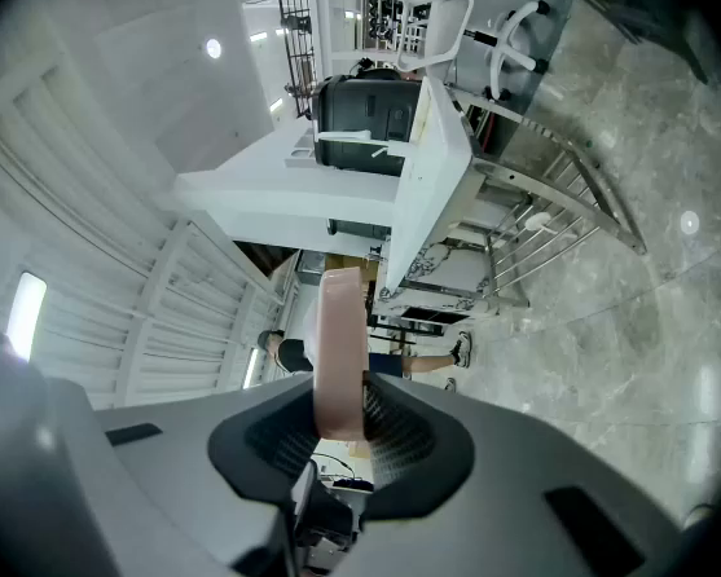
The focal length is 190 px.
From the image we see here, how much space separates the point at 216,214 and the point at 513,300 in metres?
2.798

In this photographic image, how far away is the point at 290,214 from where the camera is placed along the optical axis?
1.238m

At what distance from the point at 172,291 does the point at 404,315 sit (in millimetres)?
2442

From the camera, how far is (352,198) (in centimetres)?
104.6

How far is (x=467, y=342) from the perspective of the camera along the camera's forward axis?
144.9cm

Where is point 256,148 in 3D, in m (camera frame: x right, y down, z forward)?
(-1.885, -2.586, 2.819)

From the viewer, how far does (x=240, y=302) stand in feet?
10.023

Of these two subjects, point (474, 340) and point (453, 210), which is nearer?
point (453, 210)

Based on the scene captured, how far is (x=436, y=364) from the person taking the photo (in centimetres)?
140.3

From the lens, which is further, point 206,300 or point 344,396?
point 206,300

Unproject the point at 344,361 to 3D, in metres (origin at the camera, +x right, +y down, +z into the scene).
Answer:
(-0.008, 0.039, 0.099)

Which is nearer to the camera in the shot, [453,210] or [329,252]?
[453,210]

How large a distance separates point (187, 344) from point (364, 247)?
2545 millimetres

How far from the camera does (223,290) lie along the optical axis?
101.27 inches

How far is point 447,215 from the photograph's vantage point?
460 millimetres

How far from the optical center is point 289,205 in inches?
45.58

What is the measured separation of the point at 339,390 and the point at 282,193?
1.252 m

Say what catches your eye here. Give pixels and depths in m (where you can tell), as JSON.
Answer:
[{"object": "sink desk", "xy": [434, 170]}, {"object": "soap dish", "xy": [339, 338], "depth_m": 0.103}]
